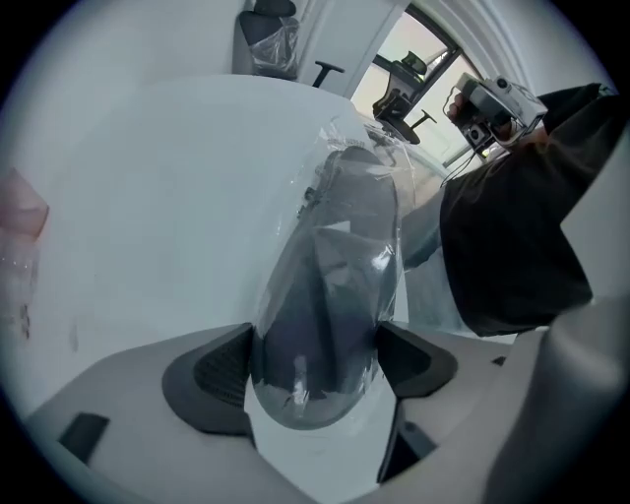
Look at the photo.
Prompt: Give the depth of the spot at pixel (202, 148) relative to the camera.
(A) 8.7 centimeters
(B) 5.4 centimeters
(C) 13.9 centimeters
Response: C

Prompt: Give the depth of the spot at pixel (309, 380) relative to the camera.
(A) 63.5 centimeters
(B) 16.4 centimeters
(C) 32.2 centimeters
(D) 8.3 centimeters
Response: D

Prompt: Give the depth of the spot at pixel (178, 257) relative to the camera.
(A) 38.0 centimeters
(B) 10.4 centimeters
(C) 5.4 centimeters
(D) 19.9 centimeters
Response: B

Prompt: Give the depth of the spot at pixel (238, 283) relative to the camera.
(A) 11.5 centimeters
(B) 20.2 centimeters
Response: A

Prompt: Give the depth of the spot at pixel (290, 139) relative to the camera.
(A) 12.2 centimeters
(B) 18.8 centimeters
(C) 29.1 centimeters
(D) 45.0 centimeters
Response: B

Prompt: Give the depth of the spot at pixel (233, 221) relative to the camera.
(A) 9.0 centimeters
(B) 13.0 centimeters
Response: B

